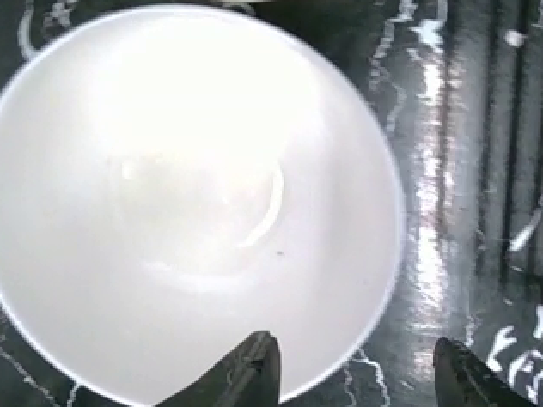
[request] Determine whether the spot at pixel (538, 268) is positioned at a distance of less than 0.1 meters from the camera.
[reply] no
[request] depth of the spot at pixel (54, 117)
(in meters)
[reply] The spot at pixel (54, 117) sits about 0.201 meters away.
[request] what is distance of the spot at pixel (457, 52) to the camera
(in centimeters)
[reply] The camera is 23.6 centimeters from the spot at pixel (457, 52).
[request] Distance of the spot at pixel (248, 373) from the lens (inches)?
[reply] That's 4.7 inches.
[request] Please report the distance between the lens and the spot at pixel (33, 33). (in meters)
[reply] It's about 0.246 meters away.
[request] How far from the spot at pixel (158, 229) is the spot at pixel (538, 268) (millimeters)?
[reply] Looks like 145 millimeters.
